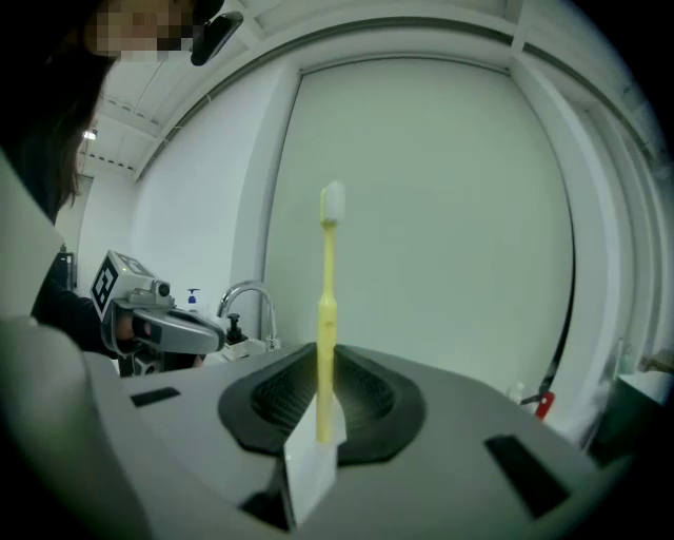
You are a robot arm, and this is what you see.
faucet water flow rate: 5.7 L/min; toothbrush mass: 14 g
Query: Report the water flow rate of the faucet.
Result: 5.7 L/min
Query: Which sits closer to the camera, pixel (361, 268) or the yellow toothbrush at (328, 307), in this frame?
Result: The yellow toothbrush at (328, 307).
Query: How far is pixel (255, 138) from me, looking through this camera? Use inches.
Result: Looks like 21.6 in.
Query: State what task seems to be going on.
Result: holding up a toothbrush with a gripper
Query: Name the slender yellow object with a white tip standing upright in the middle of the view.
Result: a toothbrush
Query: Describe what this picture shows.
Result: A fisheye view from a gripper holding a yellow toothbrush upright, with a person holding another gripper device at left, a curved metal faucet and a pale panel behind.
